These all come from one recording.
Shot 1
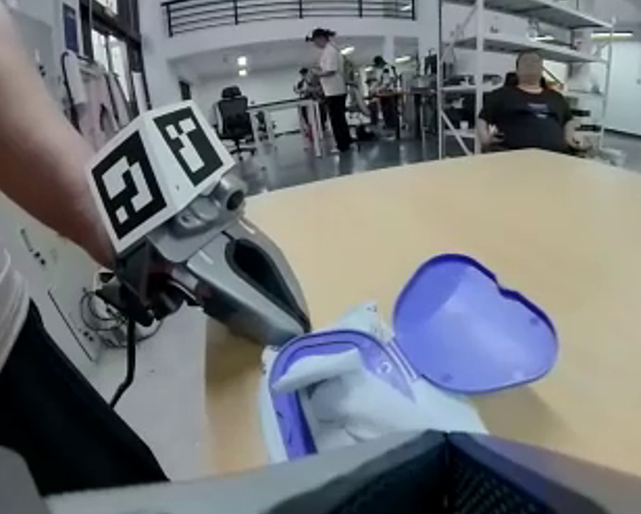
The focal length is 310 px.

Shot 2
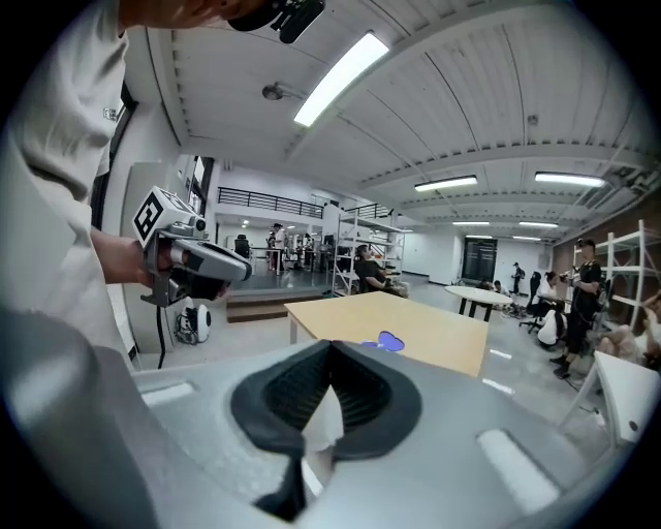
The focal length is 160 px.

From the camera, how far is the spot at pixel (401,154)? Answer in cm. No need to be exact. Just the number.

219

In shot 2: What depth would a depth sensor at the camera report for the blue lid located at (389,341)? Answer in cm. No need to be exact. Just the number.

55

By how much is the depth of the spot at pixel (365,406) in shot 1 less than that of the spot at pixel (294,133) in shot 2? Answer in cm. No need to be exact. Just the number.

185

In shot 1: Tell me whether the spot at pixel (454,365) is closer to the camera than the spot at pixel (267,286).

Yes.

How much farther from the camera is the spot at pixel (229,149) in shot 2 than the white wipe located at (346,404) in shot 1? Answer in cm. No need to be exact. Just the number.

192

